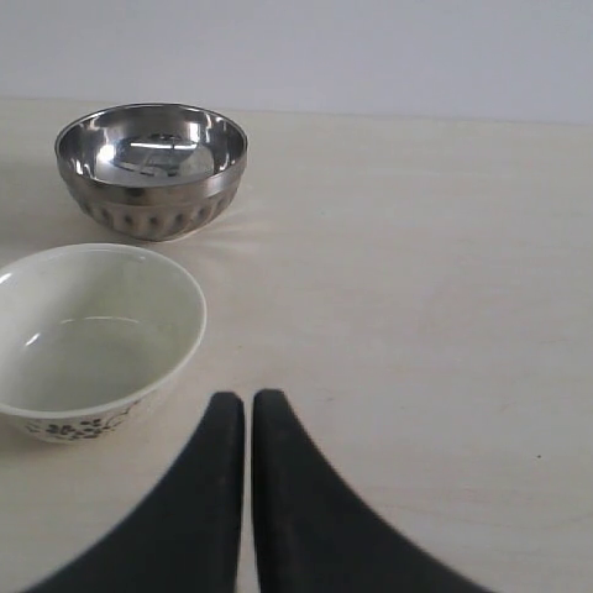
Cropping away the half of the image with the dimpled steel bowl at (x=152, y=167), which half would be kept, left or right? right
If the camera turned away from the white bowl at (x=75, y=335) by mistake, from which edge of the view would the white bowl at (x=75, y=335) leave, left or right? left
